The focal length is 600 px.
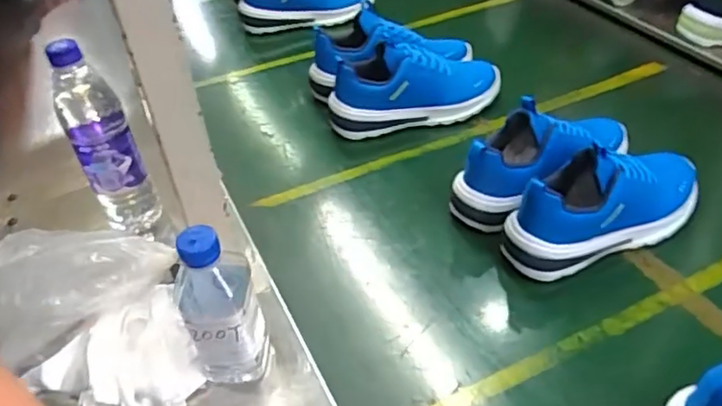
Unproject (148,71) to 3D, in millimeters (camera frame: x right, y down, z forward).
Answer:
(-159, -99, 452)

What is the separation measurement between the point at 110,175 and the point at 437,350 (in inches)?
15.21

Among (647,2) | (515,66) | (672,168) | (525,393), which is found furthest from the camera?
(515,66)

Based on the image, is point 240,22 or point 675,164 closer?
point 675,164

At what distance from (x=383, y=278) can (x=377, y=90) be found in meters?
0.282

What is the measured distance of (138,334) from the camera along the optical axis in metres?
0.564

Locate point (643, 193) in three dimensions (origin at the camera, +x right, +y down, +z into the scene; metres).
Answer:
(0.298, -0.010, 0.637)

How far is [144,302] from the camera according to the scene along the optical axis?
1.901 feet

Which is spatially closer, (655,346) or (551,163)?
(655,346)

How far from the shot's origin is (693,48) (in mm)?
965

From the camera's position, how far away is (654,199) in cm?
64.8

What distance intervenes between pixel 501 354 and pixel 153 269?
1.145 ft

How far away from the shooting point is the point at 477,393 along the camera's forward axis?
555mm

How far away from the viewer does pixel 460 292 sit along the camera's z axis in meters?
0.636

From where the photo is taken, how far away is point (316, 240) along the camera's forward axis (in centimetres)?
70.4

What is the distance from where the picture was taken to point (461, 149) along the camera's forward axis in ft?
2.694

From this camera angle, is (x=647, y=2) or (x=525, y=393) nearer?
(x=525, y=393)

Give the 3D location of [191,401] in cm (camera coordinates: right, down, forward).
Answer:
(-15.0, 17.5, 53.3)

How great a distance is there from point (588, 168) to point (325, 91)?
421 mm

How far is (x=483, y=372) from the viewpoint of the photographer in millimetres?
573

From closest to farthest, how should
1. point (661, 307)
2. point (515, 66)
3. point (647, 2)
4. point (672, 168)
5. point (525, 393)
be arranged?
point (525, 393) → point (661, 307) → point (672, 168) → point (647, 2) → point (515, 66)

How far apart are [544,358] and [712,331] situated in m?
0.166

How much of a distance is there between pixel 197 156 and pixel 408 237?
280 mm
